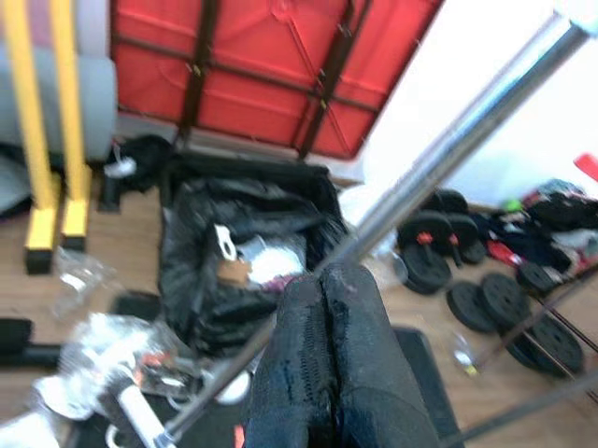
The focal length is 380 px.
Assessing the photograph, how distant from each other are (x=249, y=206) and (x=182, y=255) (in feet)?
0.797

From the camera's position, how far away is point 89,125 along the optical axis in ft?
2.811

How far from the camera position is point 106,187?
101.5 centimetres

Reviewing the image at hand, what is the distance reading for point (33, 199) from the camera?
0.905m

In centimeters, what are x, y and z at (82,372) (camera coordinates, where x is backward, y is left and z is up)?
(-69.0, 42.1, -28.0)

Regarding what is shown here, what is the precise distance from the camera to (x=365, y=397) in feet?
0.212

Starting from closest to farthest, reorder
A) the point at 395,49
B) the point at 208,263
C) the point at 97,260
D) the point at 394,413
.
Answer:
the point at 394,413
the point at 208,263
the point at 97,260
the point at 395,49

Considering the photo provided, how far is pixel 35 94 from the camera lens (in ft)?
2.385

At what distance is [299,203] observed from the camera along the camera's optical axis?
0.978 m

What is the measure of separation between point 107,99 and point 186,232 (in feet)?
1.245

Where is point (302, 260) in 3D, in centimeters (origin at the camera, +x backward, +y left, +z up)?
(-96.7, 1.5, -9.8)

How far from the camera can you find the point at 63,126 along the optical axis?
80.9 cm

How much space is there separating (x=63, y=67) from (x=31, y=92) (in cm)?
7.7

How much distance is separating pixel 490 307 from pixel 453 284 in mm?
135

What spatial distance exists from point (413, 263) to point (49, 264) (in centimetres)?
102.4

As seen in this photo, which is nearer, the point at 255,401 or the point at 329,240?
the point at 255,401

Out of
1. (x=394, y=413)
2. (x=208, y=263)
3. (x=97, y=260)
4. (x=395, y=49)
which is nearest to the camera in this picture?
(x=394, y=413)

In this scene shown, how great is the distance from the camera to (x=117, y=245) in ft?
3.108

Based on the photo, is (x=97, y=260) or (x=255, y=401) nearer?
(x=255, y=401)

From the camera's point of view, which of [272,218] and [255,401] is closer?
[255,401]

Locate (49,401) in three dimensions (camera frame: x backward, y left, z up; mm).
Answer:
(-643, 449, -311)

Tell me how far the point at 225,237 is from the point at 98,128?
1.289ft

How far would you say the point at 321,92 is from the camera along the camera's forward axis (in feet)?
3.504
